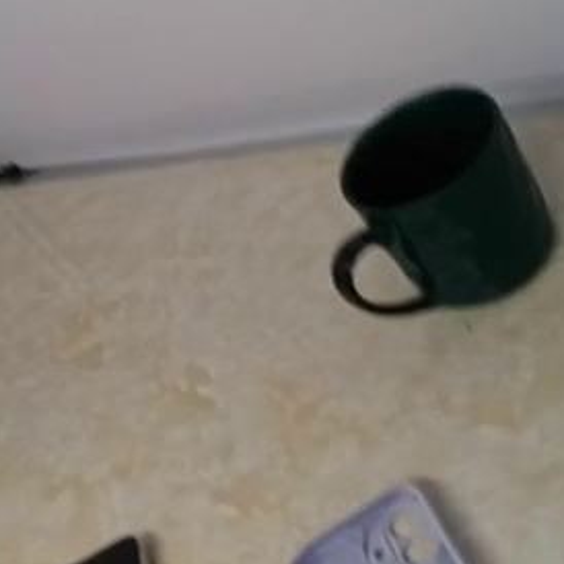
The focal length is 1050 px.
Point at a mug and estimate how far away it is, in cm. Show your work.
Pixel: (445, 194)
Edge pixels: (334, 259), (525, 163)
Size in the image = √((525 − 334)² + (259 − 163)²) = 214 px
Physical size ≈ 10.6 cm
Depth = focal length × physical size ÷ size in the image = 1050 × 10.6 ÷ 214 = 52.0 cm
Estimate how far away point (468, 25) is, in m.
0.619
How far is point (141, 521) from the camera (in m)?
0.581
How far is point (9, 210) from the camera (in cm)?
96.7
